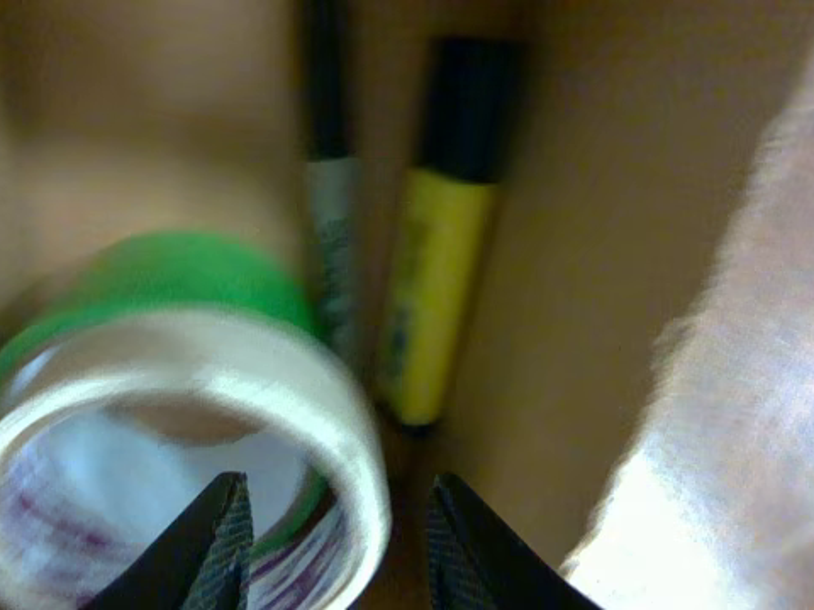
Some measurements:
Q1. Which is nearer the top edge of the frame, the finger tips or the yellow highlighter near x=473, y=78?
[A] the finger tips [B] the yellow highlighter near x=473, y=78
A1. [B]

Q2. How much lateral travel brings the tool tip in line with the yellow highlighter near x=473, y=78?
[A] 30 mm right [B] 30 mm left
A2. [A]

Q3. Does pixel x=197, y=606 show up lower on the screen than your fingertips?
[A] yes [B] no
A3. [A]

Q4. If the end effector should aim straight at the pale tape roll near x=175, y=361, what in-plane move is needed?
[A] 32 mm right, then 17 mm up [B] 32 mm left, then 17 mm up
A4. [B]

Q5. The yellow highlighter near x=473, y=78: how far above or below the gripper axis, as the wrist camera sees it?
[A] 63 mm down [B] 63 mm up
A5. [B]

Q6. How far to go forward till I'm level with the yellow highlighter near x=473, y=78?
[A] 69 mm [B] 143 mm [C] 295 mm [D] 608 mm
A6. [A]

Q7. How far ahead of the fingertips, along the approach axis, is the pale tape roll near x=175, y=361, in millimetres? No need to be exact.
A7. 18 mm

